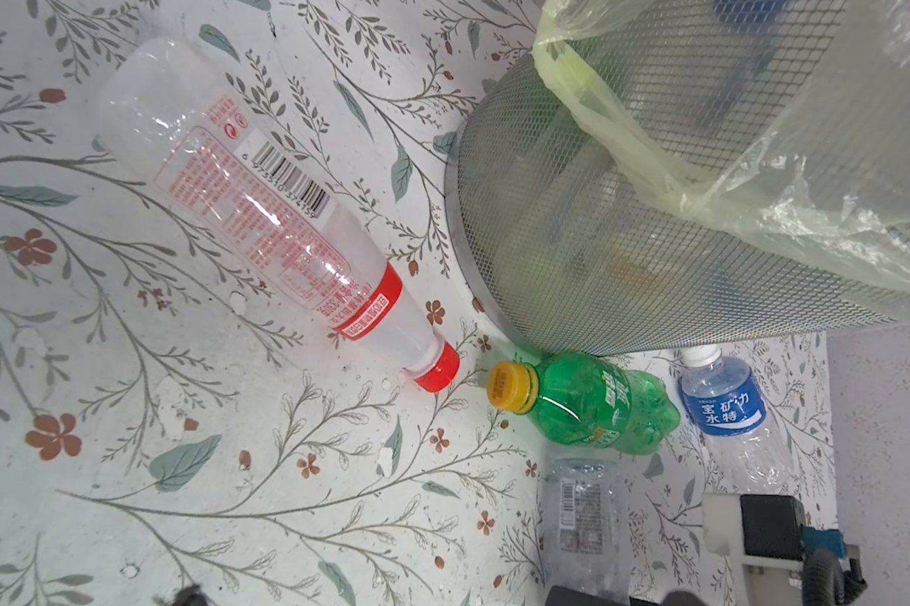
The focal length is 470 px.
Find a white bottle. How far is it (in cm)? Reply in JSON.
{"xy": [174, 125], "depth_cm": 18.3}
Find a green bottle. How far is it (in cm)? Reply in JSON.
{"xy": [592, 403], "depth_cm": 31.0}
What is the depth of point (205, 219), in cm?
19.6
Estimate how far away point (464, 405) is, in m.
0.316
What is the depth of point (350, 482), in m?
0.264
